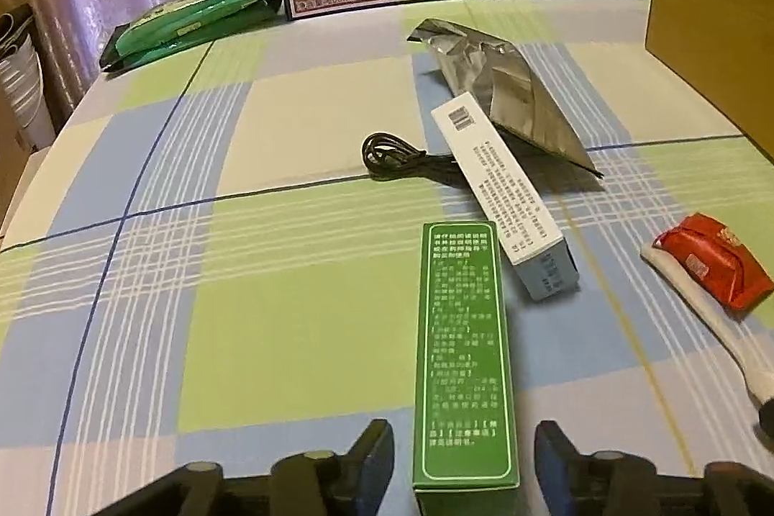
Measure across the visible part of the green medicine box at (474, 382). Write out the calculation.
Real size ~ 2.8 cm
Endpoints: (416, 382), (510, 382)
Size in the image = 510 - 416 = 94 px
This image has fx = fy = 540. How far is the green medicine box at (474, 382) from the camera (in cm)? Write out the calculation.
Distance = focal length * real size / size in the image = 540 * 2.8 / 94 = 16.1 cm
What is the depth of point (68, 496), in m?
0.19
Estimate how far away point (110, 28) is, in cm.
115.2
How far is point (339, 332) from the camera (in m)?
0.26
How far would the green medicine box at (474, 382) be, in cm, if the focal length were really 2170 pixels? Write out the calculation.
Distance = focal length * real size / size in the image = 2170 * 2.8 / 94 = 64.6 cm
